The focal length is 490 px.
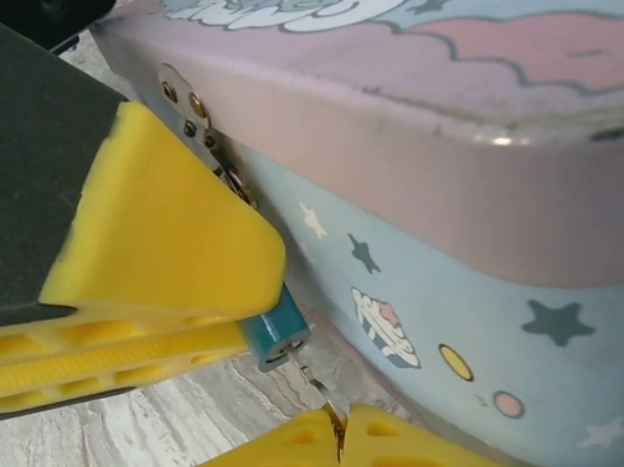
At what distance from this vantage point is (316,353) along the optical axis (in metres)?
0.186

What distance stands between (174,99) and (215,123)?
0.069 ft

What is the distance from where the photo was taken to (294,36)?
0.243 feet

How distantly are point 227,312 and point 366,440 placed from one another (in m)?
0.031

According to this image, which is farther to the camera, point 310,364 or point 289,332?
point 310,364

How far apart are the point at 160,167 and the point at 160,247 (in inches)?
0.50

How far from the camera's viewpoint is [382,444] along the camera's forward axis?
0.074 meters

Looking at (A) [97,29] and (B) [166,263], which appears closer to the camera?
(B) [166,263]

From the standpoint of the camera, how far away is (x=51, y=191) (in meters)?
0.069

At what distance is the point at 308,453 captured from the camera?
7.2cm

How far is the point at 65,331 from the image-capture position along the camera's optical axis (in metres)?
0.075

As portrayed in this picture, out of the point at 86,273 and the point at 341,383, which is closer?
the point at 86,273

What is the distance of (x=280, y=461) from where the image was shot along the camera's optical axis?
71 mm

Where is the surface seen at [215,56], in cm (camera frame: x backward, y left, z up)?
(-8.2, 1.6, 3.0)

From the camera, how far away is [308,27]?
7.6 cm

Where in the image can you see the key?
[308, 375]

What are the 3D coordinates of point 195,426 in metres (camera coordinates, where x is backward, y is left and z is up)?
(-0.195, 0.047, -0.078)

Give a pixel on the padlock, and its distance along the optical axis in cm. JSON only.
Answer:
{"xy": [276, 331], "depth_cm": 9.0}

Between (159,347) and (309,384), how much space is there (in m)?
0.095
